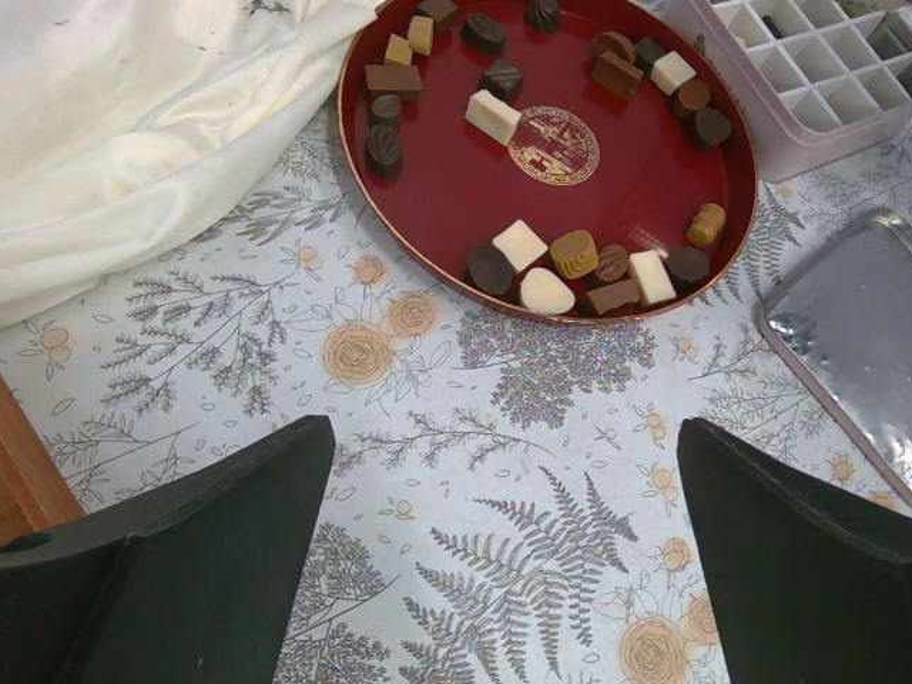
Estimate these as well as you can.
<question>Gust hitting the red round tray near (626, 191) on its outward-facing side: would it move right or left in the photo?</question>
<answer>Left</answer>
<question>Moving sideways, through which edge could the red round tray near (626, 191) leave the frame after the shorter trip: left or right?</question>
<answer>Right</answer>
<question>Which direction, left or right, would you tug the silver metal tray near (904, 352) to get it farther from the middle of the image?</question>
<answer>Right</answer>
